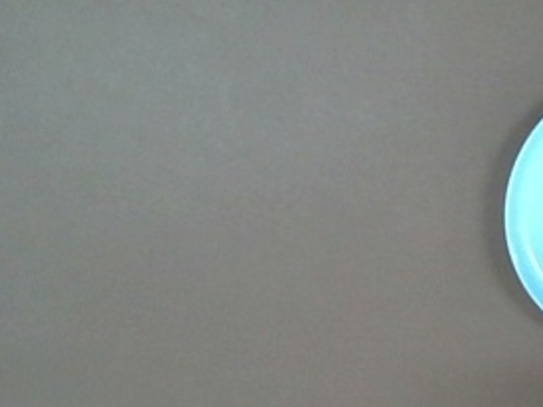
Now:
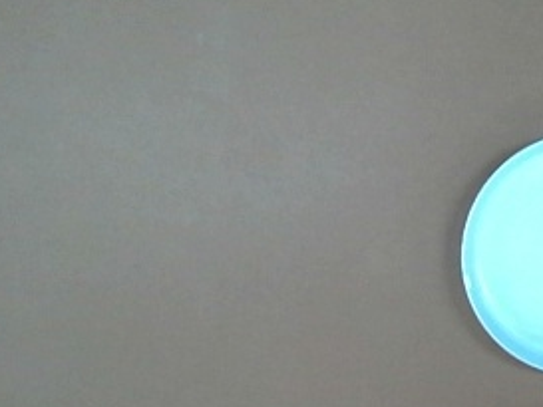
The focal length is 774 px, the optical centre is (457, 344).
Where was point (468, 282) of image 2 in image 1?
[511, 240]
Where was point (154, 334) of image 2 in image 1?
[155, 294]
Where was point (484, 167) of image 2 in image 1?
[531, 108]
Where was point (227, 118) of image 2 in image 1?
[236, 46]
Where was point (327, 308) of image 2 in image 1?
[350, 268]
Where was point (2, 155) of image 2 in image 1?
out of view
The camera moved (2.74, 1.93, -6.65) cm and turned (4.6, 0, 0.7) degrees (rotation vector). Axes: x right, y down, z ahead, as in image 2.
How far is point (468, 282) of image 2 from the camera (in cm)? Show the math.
Match in image 1: (511, 240)
Lens distortion: small
With the camera's turn undone = (511, 240) rotated by (-4.6, 0, -0.7) degrees = (510, 302)
Disparity in x = 510 − 468 = 42 px
Pixels from centre = 510 − 457 = 53 px
Depth = (focal length × move right − pixels from centre × move ahead) ÷ disparity = (774 × 2.74 − 53 × (-6.65)) ÷ 42 = (2120.76 − (-352.45)) ÷ 42 = 2473.21 ÷ 42 = 58.9 cm
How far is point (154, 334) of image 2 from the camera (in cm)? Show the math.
Match in image 1: (155, 294)
Lens distortion: small
With the camera's turn undone = (155, 294) rotated by (-4.6, 0, -0.7) degrees = (155, 360)
Disparity in y = 360 − 334 = 26 px
Pixels from centre = 360 − 344 = 16 px
Depth = (focal length × move down − pixels from centre × move ahead) ÷ disparity = (774 × 1.93 − 16 × (-6.65)) ÷ 26 = (1493.82 − (-106.4)) ÷ 26 = 1600.22 ÷ 26 = 61.5 cm
